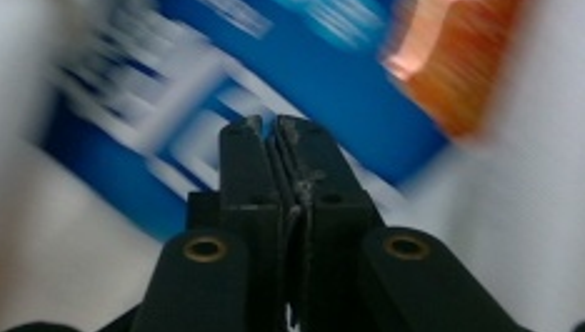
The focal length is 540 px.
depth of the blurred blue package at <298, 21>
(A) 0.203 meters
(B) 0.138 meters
B
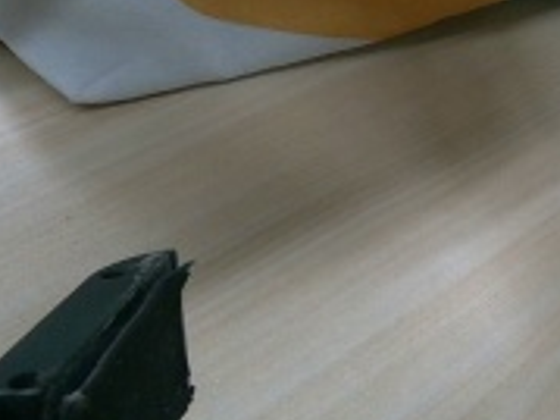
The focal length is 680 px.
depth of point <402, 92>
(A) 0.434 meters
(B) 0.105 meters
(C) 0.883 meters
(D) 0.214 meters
D
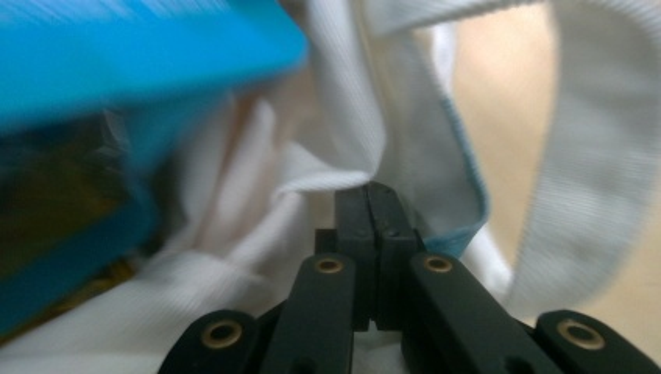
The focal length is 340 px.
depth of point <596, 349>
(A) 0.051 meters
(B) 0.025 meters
A
